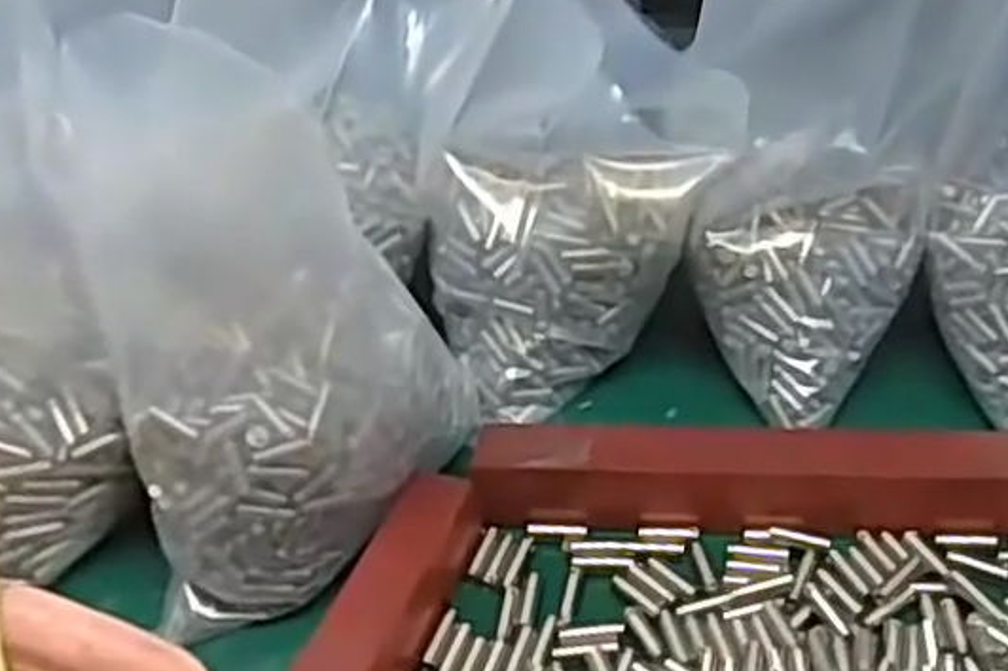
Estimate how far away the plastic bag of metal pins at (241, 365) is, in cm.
48.1
